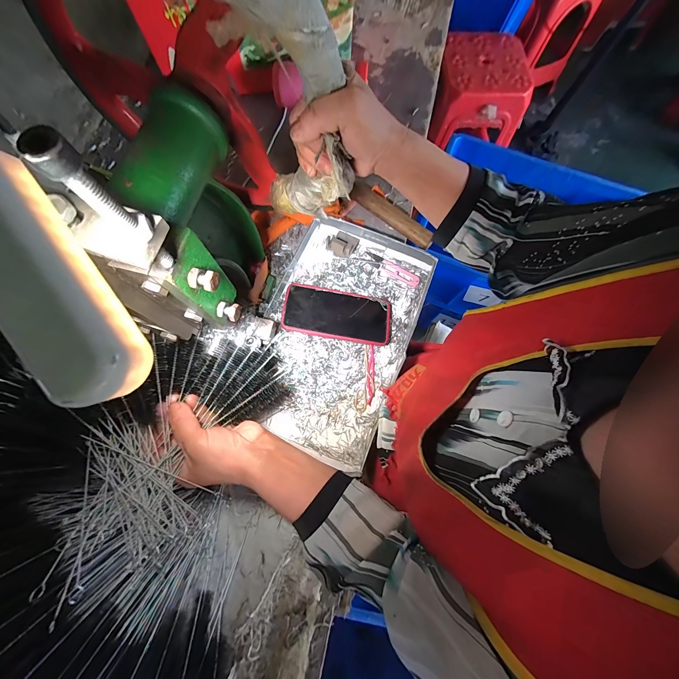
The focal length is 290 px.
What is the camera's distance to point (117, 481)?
0.26 metres

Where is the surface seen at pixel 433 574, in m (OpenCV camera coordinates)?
(0.075, 0.189, 0.229)

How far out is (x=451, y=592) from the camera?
209 millimetres

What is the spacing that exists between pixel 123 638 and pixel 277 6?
1.738 ft

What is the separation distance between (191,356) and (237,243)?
0.17 meters

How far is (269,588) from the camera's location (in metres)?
0.35

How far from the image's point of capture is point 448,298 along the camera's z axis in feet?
2.99

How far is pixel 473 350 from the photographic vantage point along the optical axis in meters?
0.29

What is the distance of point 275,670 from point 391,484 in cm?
24.8

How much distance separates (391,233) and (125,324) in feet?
1.57

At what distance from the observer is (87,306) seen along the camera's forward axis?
81 mm

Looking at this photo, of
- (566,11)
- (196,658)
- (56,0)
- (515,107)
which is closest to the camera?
(56,0)

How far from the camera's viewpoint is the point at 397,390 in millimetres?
381

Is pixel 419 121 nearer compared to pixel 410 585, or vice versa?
pixel 410 585

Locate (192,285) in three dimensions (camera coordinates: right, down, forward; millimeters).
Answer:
(-102, -38, 198)

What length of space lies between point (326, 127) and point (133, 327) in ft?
0.75

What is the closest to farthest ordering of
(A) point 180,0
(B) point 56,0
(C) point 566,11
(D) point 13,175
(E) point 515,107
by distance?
(D) point 13,175 < (A) point 180,0 < (B) point 56,0 < (E) point 515,107 < (C) point 566,11

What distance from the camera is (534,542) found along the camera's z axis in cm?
16.9

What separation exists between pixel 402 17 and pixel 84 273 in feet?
3.08

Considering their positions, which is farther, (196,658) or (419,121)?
(419,121)

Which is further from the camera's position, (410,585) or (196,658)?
(196,658)

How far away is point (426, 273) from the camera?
0.48 meters

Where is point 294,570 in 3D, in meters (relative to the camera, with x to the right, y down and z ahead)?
(-0.057, 0.289, 0.358)
